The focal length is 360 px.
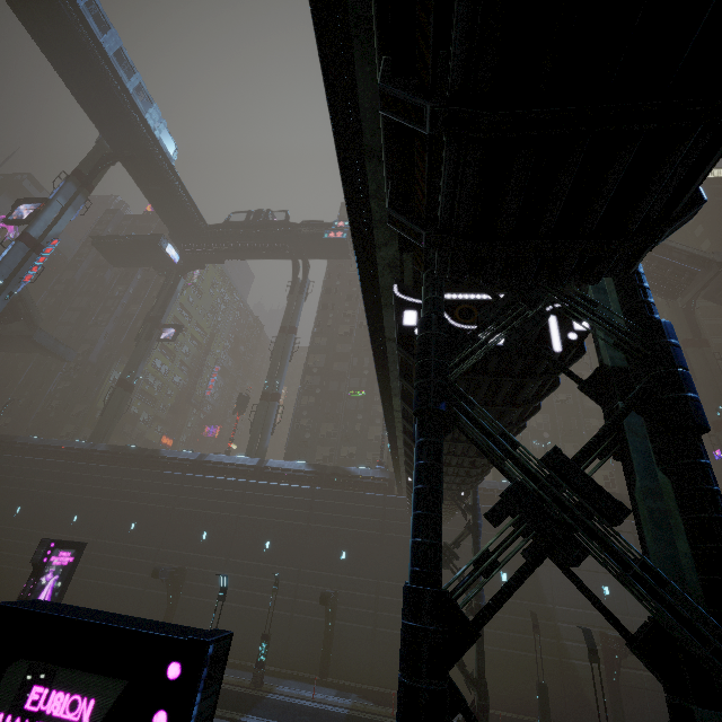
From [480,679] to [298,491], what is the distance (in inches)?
772

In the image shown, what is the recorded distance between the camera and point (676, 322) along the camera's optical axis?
3897 centimetres

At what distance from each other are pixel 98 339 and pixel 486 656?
202ft

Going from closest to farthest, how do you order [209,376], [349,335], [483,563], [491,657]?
[483,563] < [491,657] < [349,335] < [209,376]

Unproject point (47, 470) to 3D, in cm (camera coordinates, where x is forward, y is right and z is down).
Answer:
(3403, -2951, 1037)

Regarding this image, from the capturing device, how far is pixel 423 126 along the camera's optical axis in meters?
3.23

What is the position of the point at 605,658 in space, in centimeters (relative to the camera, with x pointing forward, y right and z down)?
(2253, 1524, 1855)

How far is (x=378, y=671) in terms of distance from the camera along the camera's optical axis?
24.0 meters

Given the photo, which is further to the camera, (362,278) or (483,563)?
(362,278)

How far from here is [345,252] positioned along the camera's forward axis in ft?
152

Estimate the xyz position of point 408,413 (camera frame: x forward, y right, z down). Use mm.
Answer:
(10398, 1381, 1511)

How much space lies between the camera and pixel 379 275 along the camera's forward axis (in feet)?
24.8

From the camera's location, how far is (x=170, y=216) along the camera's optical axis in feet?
146

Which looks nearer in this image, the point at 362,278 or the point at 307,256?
the point at 362,278

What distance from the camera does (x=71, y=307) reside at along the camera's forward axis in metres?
59.0

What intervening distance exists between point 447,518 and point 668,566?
76.0 feet

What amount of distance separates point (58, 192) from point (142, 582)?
35534 mm

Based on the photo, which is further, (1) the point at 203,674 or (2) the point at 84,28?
(2) the point at 84,28

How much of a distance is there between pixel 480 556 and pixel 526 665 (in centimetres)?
2717

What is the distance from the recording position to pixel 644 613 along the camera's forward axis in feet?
78.3

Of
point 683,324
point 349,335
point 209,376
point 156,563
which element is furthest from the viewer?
point 209,376

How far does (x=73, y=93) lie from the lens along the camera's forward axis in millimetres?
33281

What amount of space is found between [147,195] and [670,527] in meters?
52.5
